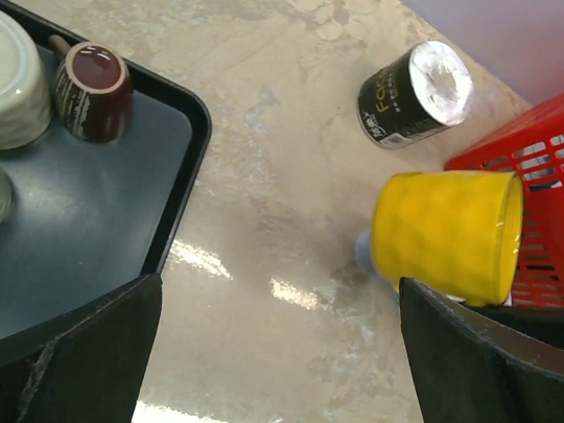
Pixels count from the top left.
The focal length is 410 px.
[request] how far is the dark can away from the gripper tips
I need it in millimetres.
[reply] The gap between the jaw tips and the dark can is about 354 mm.
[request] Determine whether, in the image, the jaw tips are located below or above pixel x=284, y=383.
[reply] The jaw tips appear above pixel x=284, y=383 in the image.
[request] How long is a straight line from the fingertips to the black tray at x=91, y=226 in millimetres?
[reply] The black tray is located 290 mm from the end effector's fingertips.
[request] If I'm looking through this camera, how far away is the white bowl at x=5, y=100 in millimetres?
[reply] The distance between the lens and the white bowl at x=5, y=100 is 281 mm.
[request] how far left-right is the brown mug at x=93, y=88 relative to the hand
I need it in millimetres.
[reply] Measured left/right from the fingertips, the brown mug at x=93, y=88 sits 147 mm to the left.
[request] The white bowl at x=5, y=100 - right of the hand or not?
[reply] No
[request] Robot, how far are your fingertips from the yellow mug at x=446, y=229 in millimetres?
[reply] Measured at the fingertips, my distance to the yellow mug at x=446, y=229 is 138 mm.
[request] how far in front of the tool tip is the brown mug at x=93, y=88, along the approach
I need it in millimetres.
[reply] Looking down the gripper's axis, the fingertips are behind the brown mug at x=93, y=88 by 197 mm.
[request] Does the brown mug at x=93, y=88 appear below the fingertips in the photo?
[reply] No.
